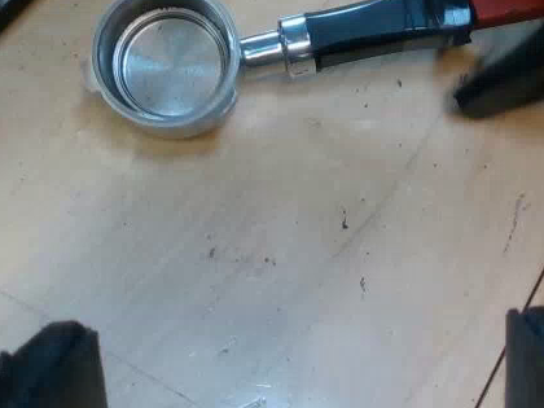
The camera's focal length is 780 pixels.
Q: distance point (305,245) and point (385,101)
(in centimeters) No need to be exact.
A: 8 cm
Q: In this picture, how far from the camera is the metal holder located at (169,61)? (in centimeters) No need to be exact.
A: 34 cm
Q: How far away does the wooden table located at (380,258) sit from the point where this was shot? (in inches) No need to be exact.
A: 13 in
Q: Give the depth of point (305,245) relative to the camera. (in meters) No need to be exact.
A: 0.33 m
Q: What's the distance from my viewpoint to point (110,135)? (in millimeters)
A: 338 mm
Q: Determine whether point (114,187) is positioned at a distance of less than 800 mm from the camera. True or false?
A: true
